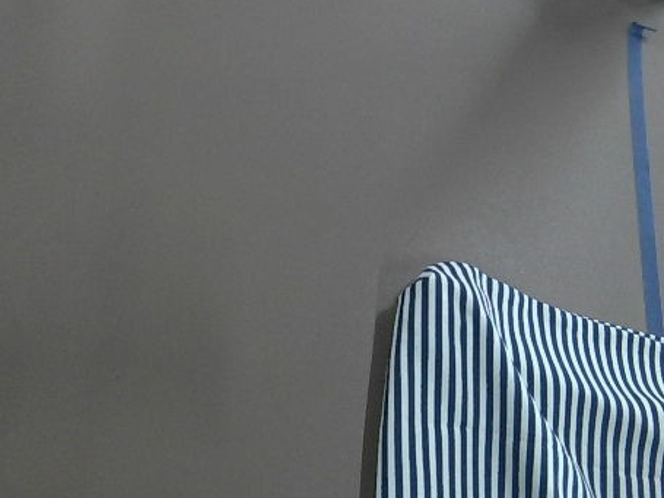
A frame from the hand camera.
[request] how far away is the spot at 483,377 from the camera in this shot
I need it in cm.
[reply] around 32.0 centimetres
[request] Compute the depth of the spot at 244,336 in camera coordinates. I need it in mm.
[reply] around 307 millimetres
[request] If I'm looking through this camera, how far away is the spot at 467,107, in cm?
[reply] around 39.3 centimetres
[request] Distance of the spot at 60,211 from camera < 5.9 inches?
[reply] no
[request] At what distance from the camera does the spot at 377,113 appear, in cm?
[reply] around 37.6 centimetres
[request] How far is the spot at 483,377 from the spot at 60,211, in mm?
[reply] around 212 millimetres
